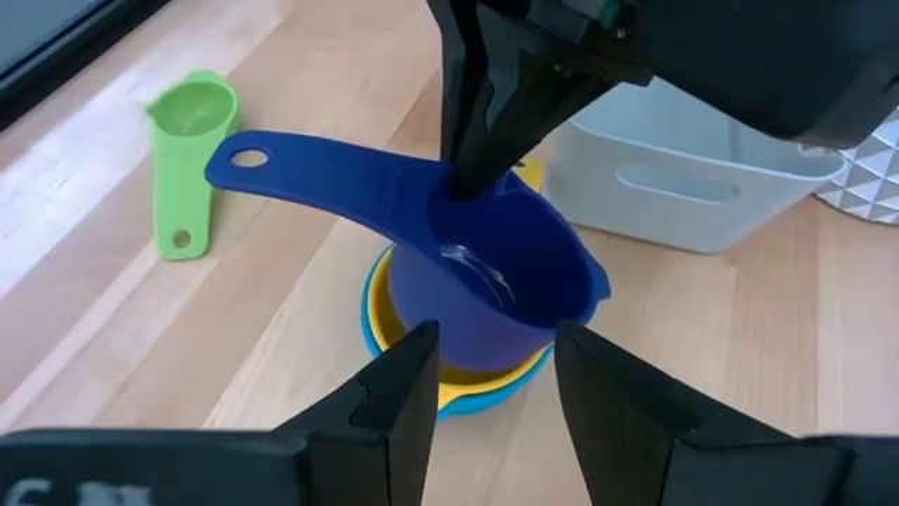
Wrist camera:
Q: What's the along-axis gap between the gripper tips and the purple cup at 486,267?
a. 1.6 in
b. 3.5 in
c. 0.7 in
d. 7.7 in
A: b
